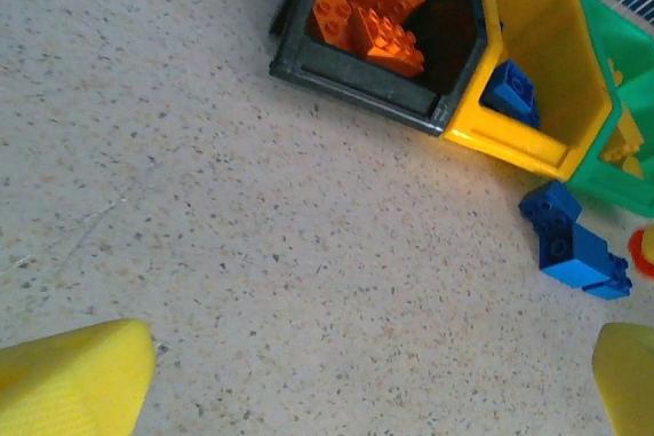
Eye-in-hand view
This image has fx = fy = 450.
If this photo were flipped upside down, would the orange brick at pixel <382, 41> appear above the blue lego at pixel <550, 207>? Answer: no
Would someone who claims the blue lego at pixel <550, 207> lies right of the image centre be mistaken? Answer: no
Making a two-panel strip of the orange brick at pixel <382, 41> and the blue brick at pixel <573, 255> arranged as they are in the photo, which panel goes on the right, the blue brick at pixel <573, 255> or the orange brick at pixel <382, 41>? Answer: the blue brick
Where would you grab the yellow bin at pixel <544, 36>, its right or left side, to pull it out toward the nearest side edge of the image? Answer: right
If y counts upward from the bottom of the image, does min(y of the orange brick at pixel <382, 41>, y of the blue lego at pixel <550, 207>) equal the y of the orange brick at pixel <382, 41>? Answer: no
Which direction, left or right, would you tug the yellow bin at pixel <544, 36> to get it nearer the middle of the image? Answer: left
